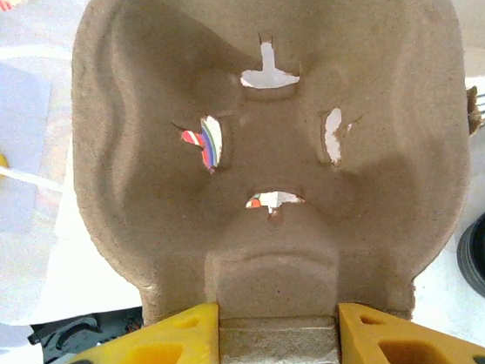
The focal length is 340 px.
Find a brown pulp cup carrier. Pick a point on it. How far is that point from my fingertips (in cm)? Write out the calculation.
Where the fingertips would meet: pixel (280, 323), depth ≈ 9.3 cm
Brown pulp cup carrier: pixel (163, 53), depth ≈ 10.5 cm
Ahead = object depth − fingertip depth = 10.5 − 9.3 = 1.2 cm
Right of the fingertips ≈ -3.6 cm
Down from the fingertips ≈ -7.9 cm
Total distance = √(ahead² + right² + down²) = √(1.2² + (-3.6)² + (-7.9)²) = 8.8 cm
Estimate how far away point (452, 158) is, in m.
0.087
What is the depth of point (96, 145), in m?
0.089
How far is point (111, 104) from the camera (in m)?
0.092
